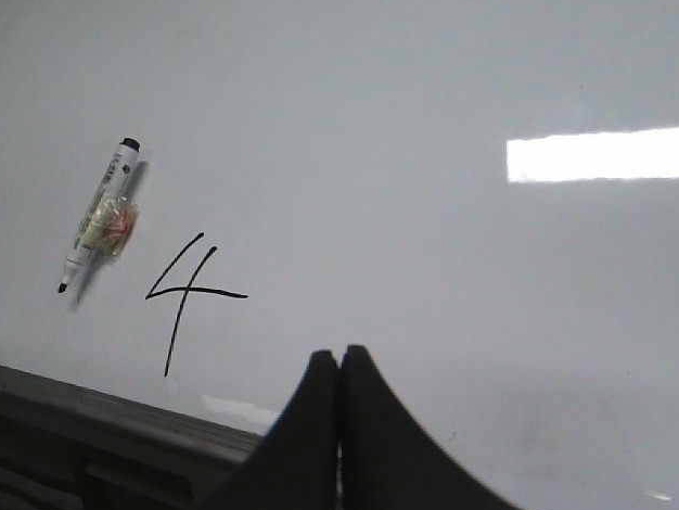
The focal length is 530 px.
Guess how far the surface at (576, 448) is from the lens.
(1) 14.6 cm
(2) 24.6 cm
2
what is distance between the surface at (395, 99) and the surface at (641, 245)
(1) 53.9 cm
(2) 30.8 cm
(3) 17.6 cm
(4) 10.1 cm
3
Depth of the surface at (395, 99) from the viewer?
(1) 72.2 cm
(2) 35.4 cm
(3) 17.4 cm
2
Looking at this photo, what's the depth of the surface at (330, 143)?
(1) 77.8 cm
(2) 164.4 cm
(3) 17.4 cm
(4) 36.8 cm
4
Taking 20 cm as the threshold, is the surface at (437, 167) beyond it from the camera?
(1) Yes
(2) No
1
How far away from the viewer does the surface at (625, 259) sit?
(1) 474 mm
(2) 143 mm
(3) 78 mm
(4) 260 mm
4
